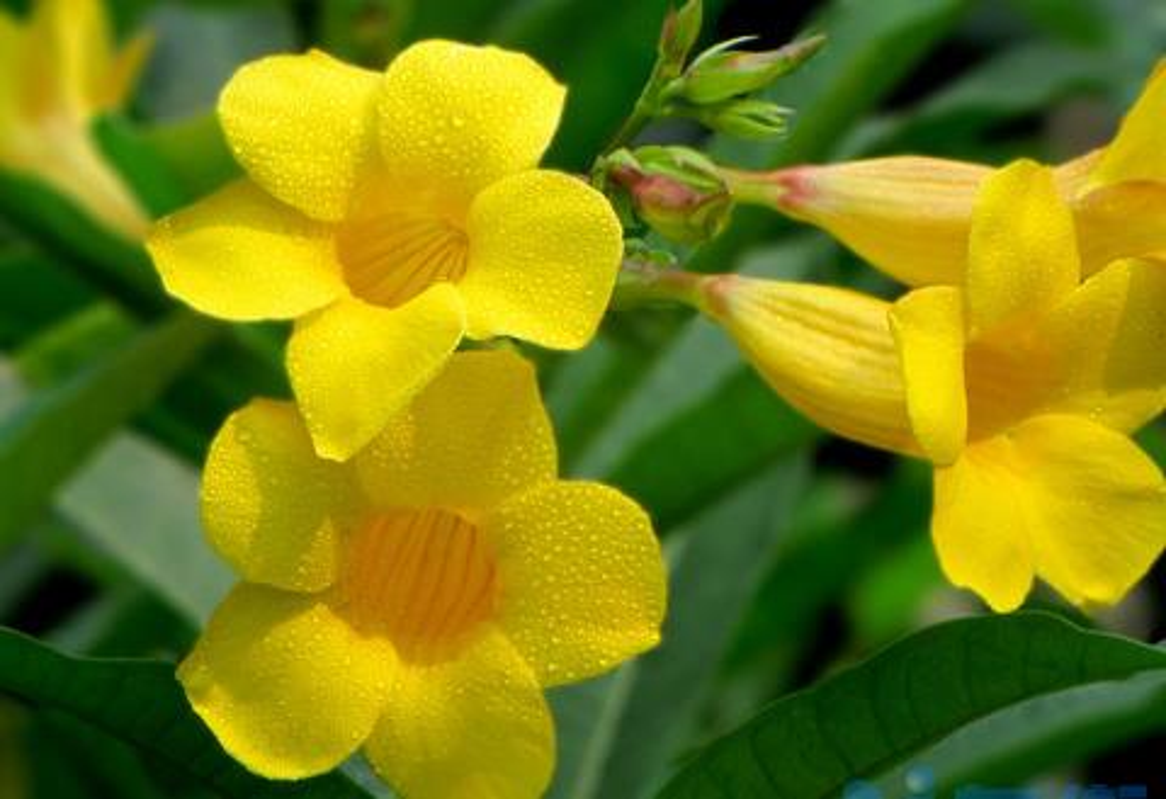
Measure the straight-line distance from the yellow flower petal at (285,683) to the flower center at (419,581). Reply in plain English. The direct distance between the yellow flower petal at (285,683) and the flower center at (419,581) works out to 2.5 cm.
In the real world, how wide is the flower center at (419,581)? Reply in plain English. The estimated width of the flower center at (419,581) is 1.8 cm.
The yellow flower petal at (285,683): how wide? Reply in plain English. The yellow flower petal at (285,683) measures 2.3 cm across.
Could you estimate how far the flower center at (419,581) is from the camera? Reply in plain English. The depth of the flower center at (419,581) is 42.5 cm.
